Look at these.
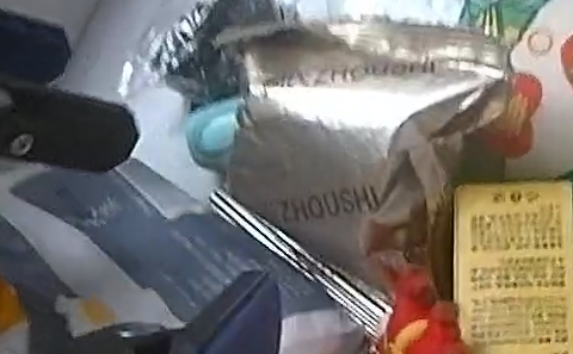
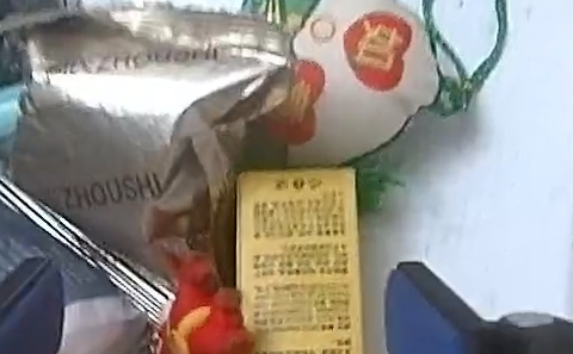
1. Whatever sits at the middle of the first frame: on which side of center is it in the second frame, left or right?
left
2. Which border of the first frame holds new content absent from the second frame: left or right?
left
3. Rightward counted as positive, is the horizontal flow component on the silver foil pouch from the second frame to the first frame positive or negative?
positive
